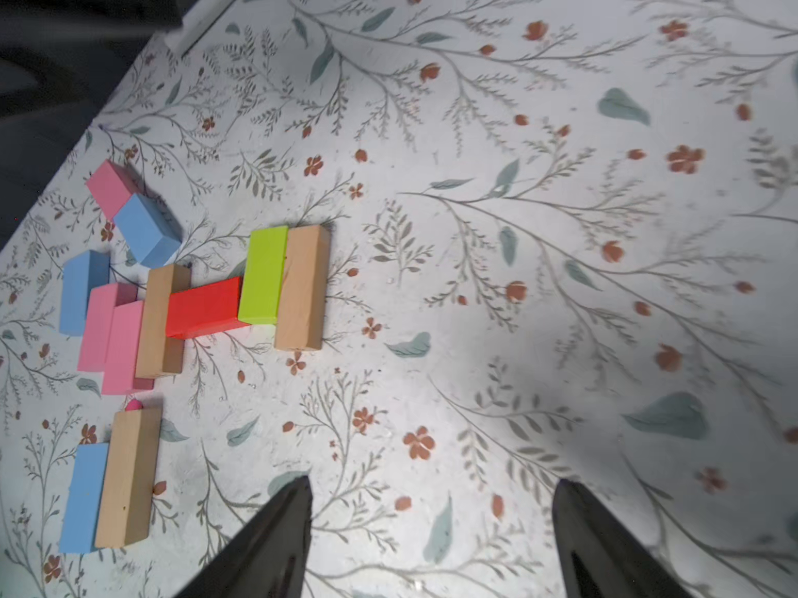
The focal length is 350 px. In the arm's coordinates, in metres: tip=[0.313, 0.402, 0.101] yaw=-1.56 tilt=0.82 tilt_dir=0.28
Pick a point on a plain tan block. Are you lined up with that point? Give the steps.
Plain tan block: pixel (305, 263)
Spot straight below the gripper: (484, 468)
Offset right in the image ≈ -0.107 m
Offset up in the image ≈ 0.109 m
Image right, in the arm's axes = (cos(yaw), sin(yaw)) = (cos(-1.56), sin(-1.56)) = (0.011, -1.000)
Image up, in the arm's axes = (-sin(yaw), cos(yaw)) = (1.000, 0.011)
Move = offset right × image right + offset up × image up = -0.107 × (0.011, -1.000) + 0.109 × (1.000, 0.011) = (0.108, 0.108) m
New position = tip + move = (0.313, 0.402) + (0.108, 0.108) = (0.421, 0.510) m
Distance to move = √(0.108² + 0.108²) = 0.153 m
Lined up (within 0.02 m)? 0.153 ≥ 0.02, so no
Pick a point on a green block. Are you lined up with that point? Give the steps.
Green block: pixel (267, 241)
Spot straight below the gripper: (484, 468)
Offset right in the image ≈ -0.138 m
Offset up in the image ≈ 0.126 m
Image right, in the arm's axes = (cos(yaw), sin(yaw)) = (cos(-1.56), sin(-1.56)) = (0.011, -1.000)
Image up, in the arm's axes = (-sin(yaw), cos(yaw)) = (1.000, 0.011)
Move = offset right × image right + offset up × image up = -0.138 × (0.011, -1.000) + 0.126 × (1.000, 0.011) = (0.124, 0.139) m
New position = tip + move = (0.313, 0.402) + (0.124, 0.139) = (0.437, 0.541) m
Distance to move = √(0.124² + 0.139²) = 0.186 m
Lined up (within 0.02 m)? 0.186 ≥ 0.02, so no
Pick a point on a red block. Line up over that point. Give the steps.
Red block: pixel (202, 312)
Spot straight below the gripper: (484, 468)
Offset right in the image ≈ -0.183 m
Offset up in the image ≈ 0.084 m
Image right, in the arm's axes = (cos(yaw), sin(yaw)) = (cos(-1.56), sin(-1.56)) = (0.011, -1.000)
Image up, in the arm's axes = (-sin(yaw), cos(yaw)) = (1.000, 0.011)
Move = offset right × image right + offset up × image up = -0.183 × (0.011, -1.000) + 0.084 × (1.000, 0.011) = (0.082, 0.184) m
New position = tip + move = (0.313, 0.402) + (0.082, 0.184) = (0.395, 0.586) m
Distance to move = √(0.082² + 0.184²) = 0.201 m
Lined up before moving (within 0.02 m)? 0.201 ≥ 0.02, so no
